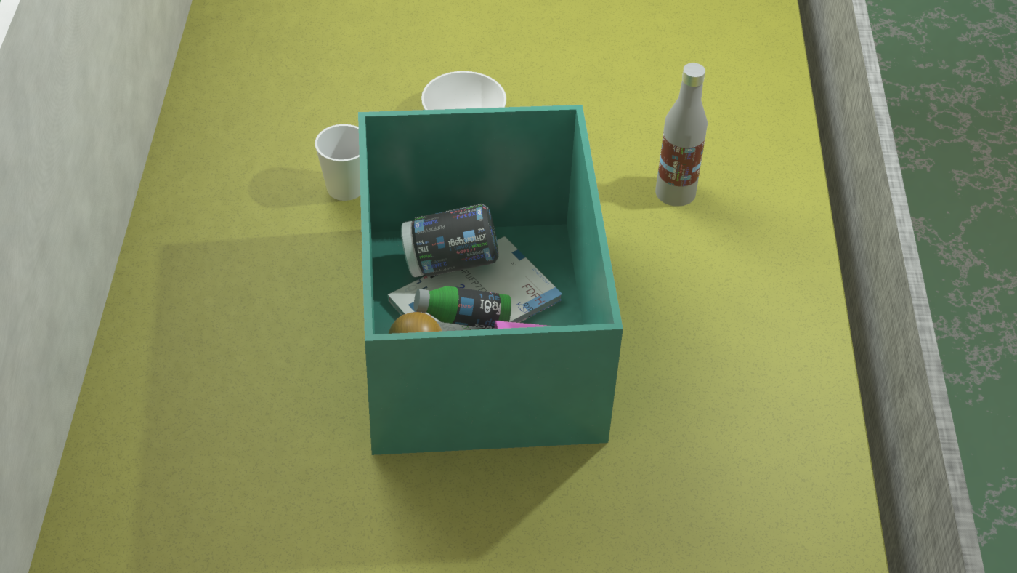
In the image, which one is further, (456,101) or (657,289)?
(456,101)

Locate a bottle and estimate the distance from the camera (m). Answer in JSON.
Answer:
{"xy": [464, 306], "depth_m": 1.980}

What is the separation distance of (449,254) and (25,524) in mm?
643

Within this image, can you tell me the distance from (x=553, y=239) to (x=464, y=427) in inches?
15.52

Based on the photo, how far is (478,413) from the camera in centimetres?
186.4

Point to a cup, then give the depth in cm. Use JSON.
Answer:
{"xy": [340, 161], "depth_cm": 214.3}

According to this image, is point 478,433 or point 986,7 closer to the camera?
point 478,433

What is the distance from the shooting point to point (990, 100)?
11.569 feet

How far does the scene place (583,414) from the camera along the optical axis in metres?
1.884

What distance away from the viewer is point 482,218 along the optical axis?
6.691 feet

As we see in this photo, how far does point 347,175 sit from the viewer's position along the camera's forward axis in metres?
2.171

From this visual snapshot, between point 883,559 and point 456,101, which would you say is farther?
point 456,101

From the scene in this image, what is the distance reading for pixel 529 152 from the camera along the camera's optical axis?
2083mm

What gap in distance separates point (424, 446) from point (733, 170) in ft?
2.277

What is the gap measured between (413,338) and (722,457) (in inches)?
17.51

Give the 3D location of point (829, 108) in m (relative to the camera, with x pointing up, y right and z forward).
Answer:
(0.286, 0.517, 2.446)

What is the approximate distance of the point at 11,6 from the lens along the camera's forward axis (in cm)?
165.1

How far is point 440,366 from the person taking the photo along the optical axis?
70.54 inches

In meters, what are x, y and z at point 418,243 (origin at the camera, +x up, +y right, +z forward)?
(0.057, -0.121, 2.043)
